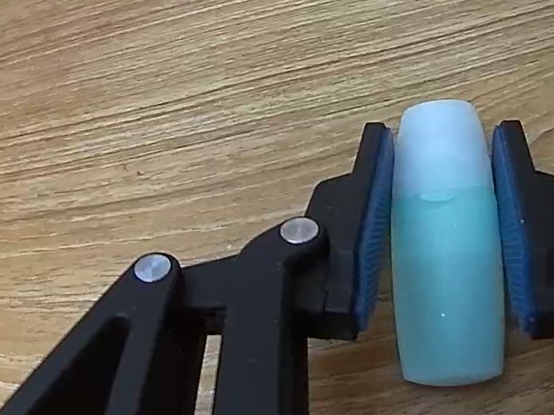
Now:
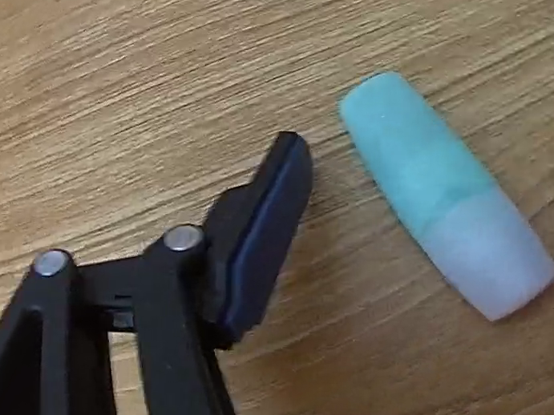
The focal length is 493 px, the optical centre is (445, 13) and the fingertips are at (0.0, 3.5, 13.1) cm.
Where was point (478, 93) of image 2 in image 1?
[517, 30]
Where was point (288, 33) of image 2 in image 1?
out of view
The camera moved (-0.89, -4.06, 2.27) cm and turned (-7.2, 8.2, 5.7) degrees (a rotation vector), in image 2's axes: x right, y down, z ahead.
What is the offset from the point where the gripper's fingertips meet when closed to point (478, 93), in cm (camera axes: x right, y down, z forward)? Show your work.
Match in image 1: (517, 30)
Lens distortion: small
With the camera's turn undone = (517, 30) rotated by (7.2, -8.2, -5.7) degrees = (444, -36)
Disparity in y = -36 - 93 = -129 px
Pixels from centre = -36 - 13 = -49 px
Depth = (focal length · move down - pixels from centre · move ahead) / disparity = (493 · (-4.06) - (-49) · 2.27) / (-129) = (-2001.58 - (-111.23)) / (-129) = -1890.35 / (-129) = 14.7 cm
Right of the camera = (x - centre x) · depth / focal length = (478 - 445) · 14.7 / 493 = 1.0 cm
Down from the camera = (y - centre y) · depth / focal length = (93 - 13) · 14.7 / 493 = 2.4 cm
Offset = (right, down, depth) - fingertips = (1.0, 2.4, 14.7) - (0.0, 3.5, 13.1) = (1.0, -1.1, 1.6) cm
Between the fingers? no
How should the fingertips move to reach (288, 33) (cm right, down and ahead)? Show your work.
Match in image 1: out of view, so can't triangulate
Estimated depth ≈ 15.9 cm
Right of the camera ≈ -5.3 cm
Down from the camera ≈ 0.7 cm
Offset = (right, down, depth) - fingertips = (-5.3, 0.7, 15.9) - (0.0, 3.5, 13.1) = (-5.3, -2.8, 2.8) cm
Between the fingers? no
